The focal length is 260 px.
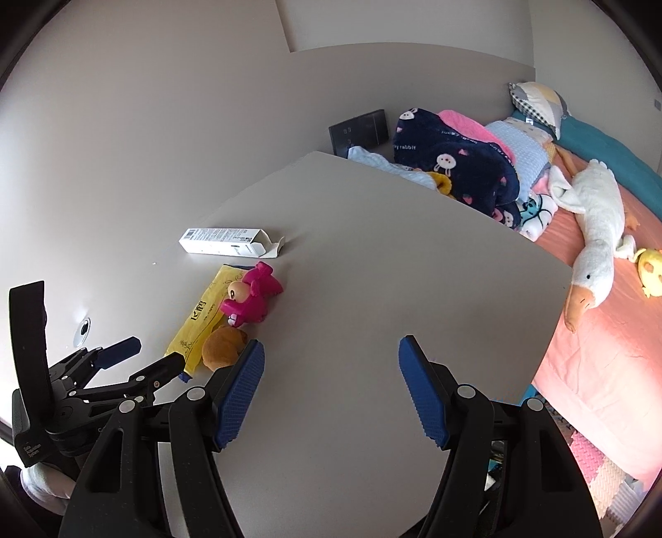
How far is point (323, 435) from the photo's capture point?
16.3 cm

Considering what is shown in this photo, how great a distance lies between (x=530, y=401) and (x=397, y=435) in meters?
0.116

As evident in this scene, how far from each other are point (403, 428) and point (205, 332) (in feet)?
0.633

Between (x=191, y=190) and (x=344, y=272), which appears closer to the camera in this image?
(x=344, y=272)

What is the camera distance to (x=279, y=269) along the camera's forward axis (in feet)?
0.909

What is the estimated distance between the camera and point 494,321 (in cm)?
18.8

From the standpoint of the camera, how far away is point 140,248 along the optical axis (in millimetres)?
350

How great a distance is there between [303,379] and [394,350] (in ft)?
0.253

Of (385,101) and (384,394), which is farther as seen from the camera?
(385,101)

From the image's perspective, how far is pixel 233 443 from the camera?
164mm

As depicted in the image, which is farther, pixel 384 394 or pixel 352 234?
pixel 352 234

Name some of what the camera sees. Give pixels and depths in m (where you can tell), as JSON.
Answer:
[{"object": "wrapper", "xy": [203, 315], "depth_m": 0.233}, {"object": "carton", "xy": [224, 242], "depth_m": 0.289}, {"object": "plush goose", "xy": [596, 232]}]

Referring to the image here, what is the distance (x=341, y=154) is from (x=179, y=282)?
0.419m

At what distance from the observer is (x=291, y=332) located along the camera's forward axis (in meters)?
0.224

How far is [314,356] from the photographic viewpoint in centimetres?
20.5

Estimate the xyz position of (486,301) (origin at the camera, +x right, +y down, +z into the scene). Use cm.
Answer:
(14.3, 2.1, 20.2)

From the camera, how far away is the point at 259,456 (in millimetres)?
156

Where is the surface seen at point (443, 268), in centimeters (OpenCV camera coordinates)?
(11.1, -0.9, 23.5)
